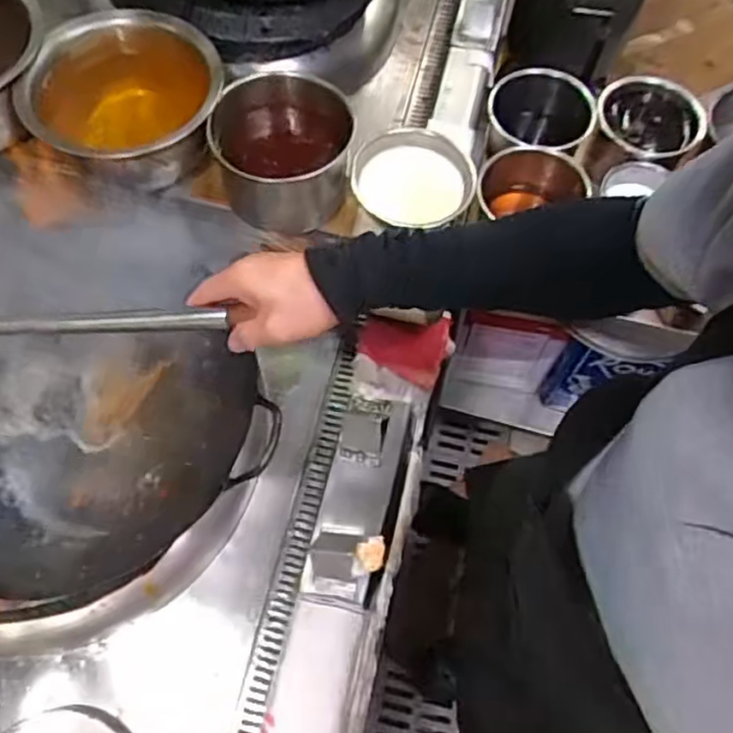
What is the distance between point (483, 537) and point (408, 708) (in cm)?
78.9

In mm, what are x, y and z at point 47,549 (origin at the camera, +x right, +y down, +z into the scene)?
(-348, 199, 742)

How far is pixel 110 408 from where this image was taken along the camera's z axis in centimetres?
83.1

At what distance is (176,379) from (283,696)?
0.383 m

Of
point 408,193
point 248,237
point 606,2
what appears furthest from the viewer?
point 606,2

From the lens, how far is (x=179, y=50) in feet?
3.171

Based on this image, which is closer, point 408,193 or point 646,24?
point 408,193

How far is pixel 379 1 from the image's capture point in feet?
3.639

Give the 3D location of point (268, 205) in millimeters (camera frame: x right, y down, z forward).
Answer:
(-145, -238, 1005)

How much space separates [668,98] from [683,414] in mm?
810

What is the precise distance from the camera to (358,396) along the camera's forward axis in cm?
87.1

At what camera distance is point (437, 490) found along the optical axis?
62.33 inches

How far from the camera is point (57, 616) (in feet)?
2.437

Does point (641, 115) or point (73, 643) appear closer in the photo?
point (73, 643)

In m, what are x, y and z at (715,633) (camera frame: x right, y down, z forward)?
(0.151, 0.116, 0.295)

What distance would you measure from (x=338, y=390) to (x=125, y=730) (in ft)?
1.571

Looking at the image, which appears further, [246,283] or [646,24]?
[646,24]

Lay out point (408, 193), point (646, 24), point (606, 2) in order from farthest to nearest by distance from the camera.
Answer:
point (646, 24)
point (606, 2)
point (408, 193)

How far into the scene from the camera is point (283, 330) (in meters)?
0.552

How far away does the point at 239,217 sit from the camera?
1009mm

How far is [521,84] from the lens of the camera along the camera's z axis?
1029mm

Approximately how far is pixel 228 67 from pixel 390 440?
2.083ft

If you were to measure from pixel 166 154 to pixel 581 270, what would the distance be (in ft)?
1.880
